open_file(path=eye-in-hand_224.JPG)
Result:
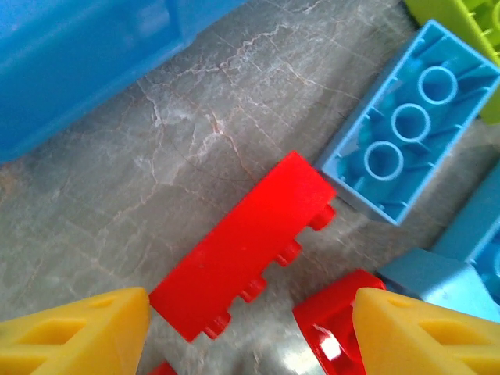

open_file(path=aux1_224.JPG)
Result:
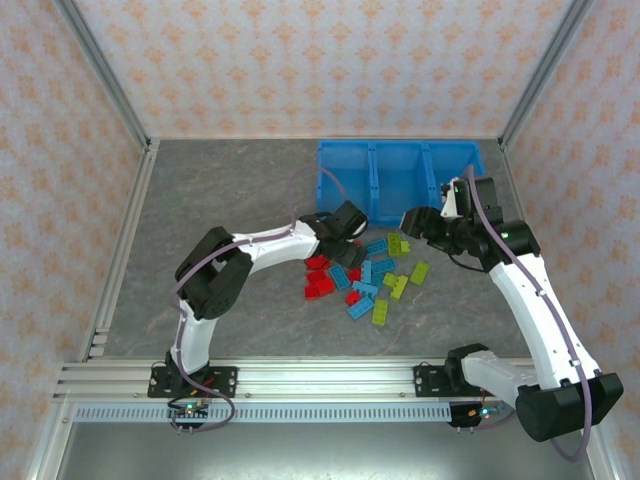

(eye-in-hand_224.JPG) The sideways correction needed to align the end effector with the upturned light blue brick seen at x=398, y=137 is five centimetres right.
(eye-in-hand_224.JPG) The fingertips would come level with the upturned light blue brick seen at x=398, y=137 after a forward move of three centimetres.
